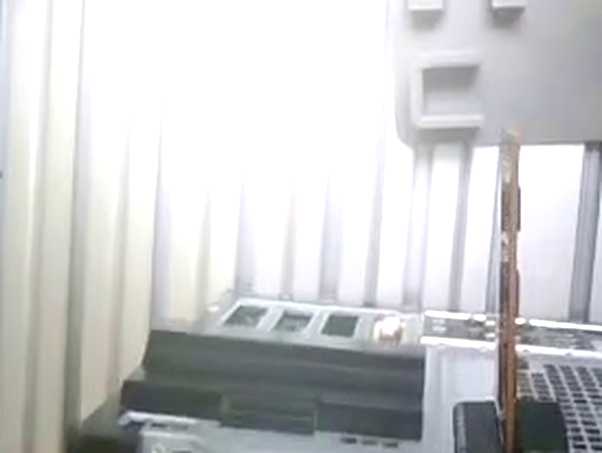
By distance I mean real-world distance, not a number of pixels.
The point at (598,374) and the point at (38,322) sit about 263 mm from each other.
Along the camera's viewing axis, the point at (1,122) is 428 mm out.
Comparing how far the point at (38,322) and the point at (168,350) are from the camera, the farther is the point at (38,322).
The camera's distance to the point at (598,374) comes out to 322 mm.
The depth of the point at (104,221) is 425 mm.
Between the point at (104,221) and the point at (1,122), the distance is 67 mm.
